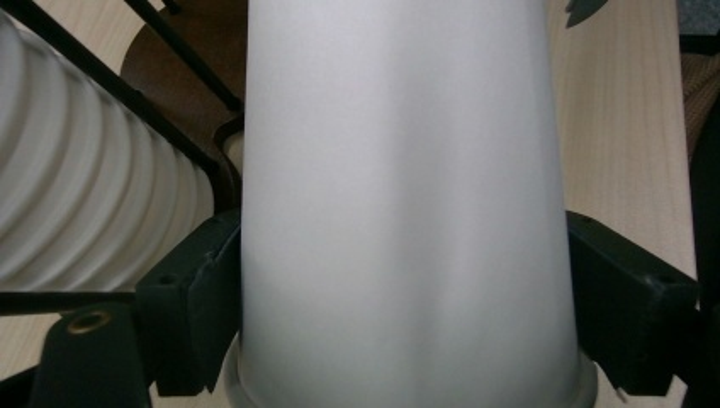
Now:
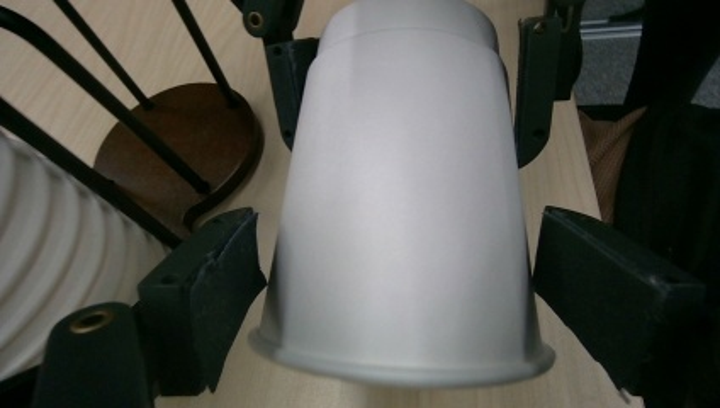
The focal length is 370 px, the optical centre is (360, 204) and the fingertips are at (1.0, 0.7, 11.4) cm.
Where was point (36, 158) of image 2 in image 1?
[51, 55]
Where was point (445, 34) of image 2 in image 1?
out of view
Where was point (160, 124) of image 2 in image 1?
[189, 31]
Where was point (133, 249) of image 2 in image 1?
[161, 165]
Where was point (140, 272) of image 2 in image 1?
[167, 194]
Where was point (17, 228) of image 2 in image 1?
[35, 132]
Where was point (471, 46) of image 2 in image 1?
out of view
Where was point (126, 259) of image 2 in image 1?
[154, 176]
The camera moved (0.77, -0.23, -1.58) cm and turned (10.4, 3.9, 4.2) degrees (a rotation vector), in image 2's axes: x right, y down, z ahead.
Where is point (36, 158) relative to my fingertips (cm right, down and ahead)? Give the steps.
Same point in image 1: (51, 55)
Lens distortion: small
With the camera's turn undone = (51, 55) rotated by (-10.4, -3.9, -4.2) degrees = (15, 145)
Shift in x = 15 - 36 = -21 px
Pixels from centre = 15 - 360 = -345 px
Depth = (focal length × move right - pixels from centre × move ahead) / shift = (370 × 0.77 - (-345) × (-1.58)) / (-21) = (284.9 - 545.1) / (-21) = -260.2 / (-21) = 12.4 cm
Right of the camera = (x - centre x) × depth / focal length = (36 - 360) × 12.4 / 370 = -10.9 cm
Down from the camera = (y - centre y) × depth / focal length = (158 - 204) × 12.4 / 370 = -1.5 cm
Offset = (right, down, depth) - fingertips = (-10.9, -1.5, 12.4) - (1.0, 0.7, 11.4) = (-11.9, -2.2, 1.0) cm
Would the fingertips close on that exact spot? no
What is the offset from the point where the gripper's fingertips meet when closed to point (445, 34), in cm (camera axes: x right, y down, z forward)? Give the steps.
Same point in image 1: out of view, so can't triangulate
Depth ≈ 9.4 cm
Right of the camera = (x - centre x) × depth / focal length = (445 - 360) × 9.4 / 370 = 2.2 cm
Down from the camera = (y - centre y) × depth / focal length = (34 - 204) × 9.4 / 370 = -4.3 cm
Offset = (right, down, depth) - fingertips = (2.2, -4.3, 9.4) - (1.0, 0.7, 11.4) = (1.2, -5.0, -2.0) cm
Would the fingertips close on that exact spot? no
